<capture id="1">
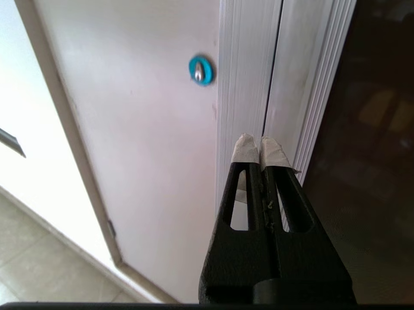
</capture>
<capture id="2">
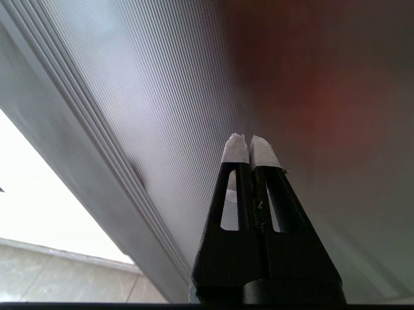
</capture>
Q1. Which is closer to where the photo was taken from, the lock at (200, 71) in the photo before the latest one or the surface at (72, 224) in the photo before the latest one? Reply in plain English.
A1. Between the lock at (200, 71) in the photo before the latest one and the surface at (72, 224) in the photo before the latest one, the lens is nearest to the lock at (200, 71) in the photo before the latest one.

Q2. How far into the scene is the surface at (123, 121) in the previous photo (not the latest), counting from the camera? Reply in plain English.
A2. The surface at (123, 121) in the previous photo (not the latest) sits 699 mm from the camera.

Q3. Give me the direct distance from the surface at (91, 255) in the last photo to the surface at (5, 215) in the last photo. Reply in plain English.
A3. The vector from the surface at (91, 255) in the last photo to the surface at (5, 215) in the last photo has a length of 475 mm.

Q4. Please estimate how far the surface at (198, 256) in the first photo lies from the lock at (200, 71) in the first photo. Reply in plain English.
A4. Straight-line distance, the surface at (198, 256) in the first photo to the lock at (200, 71) in the first photo: 587 mm.

